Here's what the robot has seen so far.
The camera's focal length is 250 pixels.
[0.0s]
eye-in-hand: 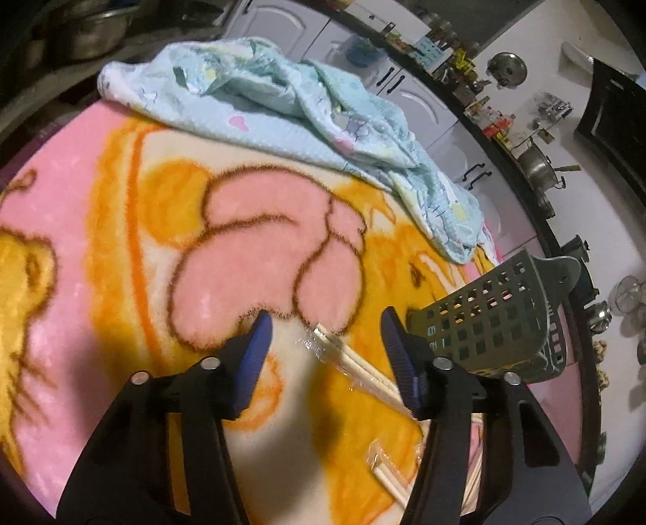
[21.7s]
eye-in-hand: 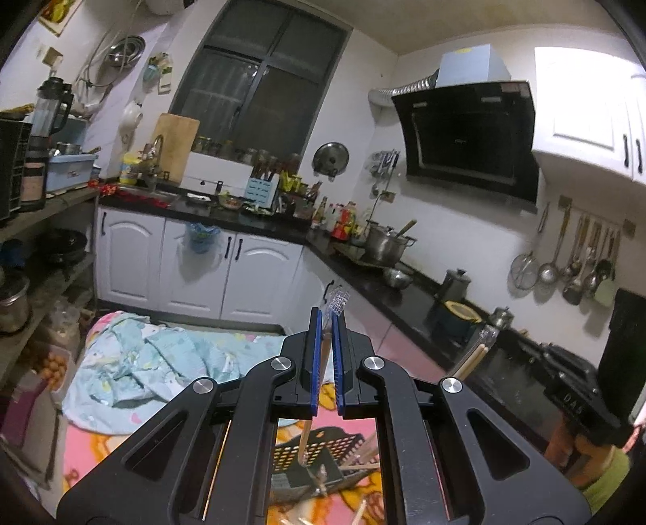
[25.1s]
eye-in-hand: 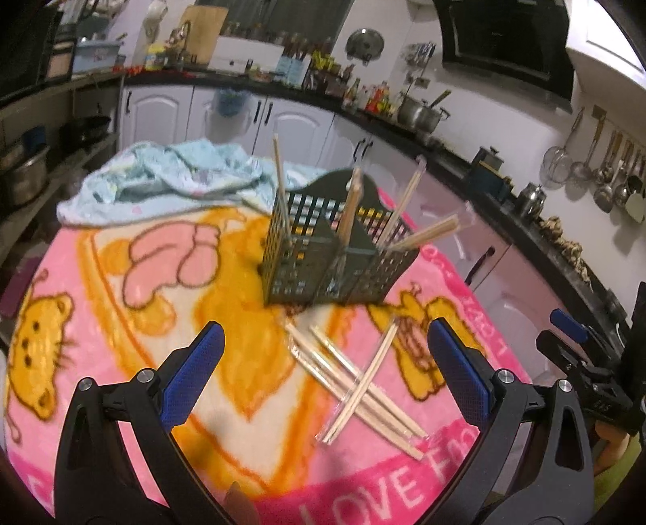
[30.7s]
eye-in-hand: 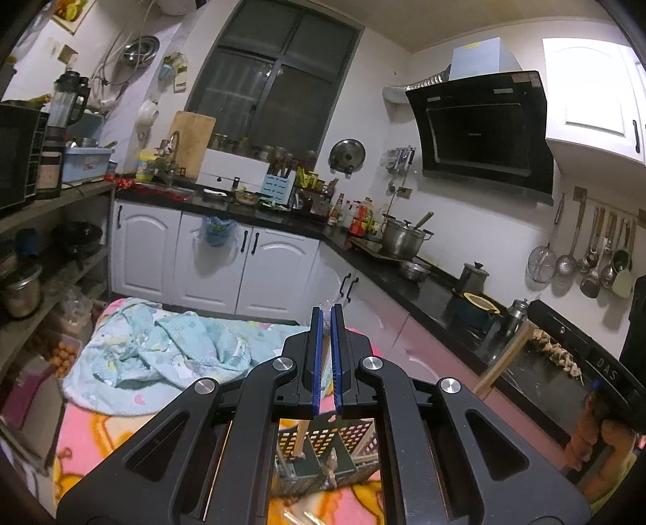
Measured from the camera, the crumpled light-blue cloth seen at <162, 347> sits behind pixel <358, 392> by 0.340m.
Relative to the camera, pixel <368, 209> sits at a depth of 1.721m.
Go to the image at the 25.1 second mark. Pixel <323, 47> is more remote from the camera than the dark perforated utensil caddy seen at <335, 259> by 1.112m.
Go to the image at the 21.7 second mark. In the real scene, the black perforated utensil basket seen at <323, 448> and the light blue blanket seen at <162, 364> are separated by 0.370m, point to point.
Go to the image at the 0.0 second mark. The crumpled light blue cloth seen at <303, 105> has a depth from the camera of 0.234m.
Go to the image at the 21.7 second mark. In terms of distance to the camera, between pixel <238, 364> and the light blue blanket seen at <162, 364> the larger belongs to pixel <238, 364>.
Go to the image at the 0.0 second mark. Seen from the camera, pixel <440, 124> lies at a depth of 1.068m.
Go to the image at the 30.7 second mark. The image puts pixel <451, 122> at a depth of 1.073m.
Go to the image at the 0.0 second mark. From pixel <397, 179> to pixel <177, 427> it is 0.325m.
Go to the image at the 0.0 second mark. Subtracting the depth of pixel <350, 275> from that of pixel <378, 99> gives 0.147m.
